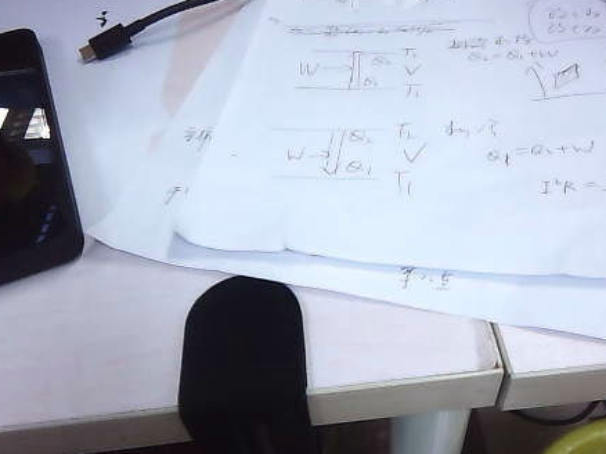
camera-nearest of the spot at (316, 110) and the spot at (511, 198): spot at (511, 198)
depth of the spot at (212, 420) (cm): 19.6
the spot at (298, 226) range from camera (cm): 24.2
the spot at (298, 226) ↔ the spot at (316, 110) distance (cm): 7.2
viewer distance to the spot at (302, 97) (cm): 29.7
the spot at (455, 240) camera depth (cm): 23.1
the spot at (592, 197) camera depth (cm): 23.9
